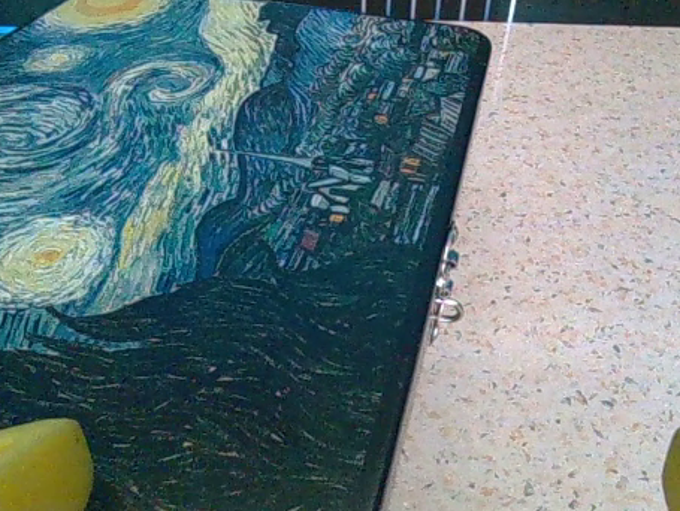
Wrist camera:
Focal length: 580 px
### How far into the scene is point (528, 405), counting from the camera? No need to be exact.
Roughly 20 centimetres from the viewpoint.

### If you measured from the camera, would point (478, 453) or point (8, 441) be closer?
The nearer one is point (8, 441).

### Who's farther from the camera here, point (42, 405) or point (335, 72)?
Probably point (335, 72).

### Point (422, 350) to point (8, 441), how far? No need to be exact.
The distance is about 7 centimetres.

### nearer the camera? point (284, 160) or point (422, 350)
It's point (422, 350).

